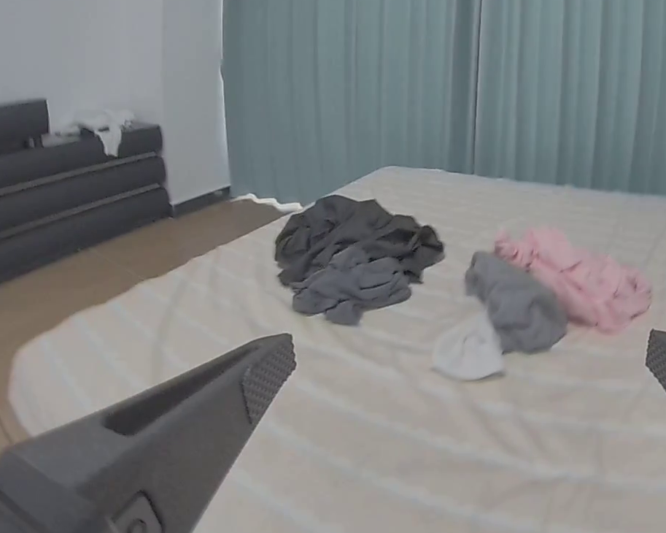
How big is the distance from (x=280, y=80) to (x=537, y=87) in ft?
4.743

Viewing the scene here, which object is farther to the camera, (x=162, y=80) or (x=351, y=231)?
(x=162, y=80)

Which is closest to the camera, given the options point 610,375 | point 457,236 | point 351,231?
point 610,375

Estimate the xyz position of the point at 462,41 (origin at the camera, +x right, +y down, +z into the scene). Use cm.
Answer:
(54.0, -100.9, 143.3)

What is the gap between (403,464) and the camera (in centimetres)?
42.6

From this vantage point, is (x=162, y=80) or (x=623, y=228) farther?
(x=162, y=80)

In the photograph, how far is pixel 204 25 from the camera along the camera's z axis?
2.063 metres

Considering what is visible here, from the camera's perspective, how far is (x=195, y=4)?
1.956m

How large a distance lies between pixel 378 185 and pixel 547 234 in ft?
2.804

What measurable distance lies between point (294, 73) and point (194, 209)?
1.069 m

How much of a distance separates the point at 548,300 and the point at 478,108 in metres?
1.330

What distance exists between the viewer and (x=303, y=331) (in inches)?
26.34

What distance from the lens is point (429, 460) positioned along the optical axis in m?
0.426

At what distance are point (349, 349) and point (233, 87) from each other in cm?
217.9

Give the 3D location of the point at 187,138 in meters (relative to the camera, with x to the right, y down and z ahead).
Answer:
(-0.925, -0.724, 2.295)

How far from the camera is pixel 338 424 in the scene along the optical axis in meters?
0.493

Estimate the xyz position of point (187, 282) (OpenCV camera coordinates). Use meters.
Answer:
(-0.304, 0.041, 0.832)

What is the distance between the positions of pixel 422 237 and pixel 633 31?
134.9 cm

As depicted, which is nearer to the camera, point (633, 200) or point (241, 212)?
point (633, 200)

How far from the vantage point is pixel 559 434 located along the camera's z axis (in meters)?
0.407

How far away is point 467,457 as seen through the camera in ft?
1.369

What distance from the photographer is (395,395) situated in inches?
20.62

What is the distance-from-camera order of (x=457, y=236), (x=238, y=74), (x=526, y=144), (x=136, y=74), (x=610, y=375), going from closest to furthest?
(x=610, y=375) < (x=457, y=236) < (x=526, y=144) < (x=136, y=74) < (x=238, y=74)
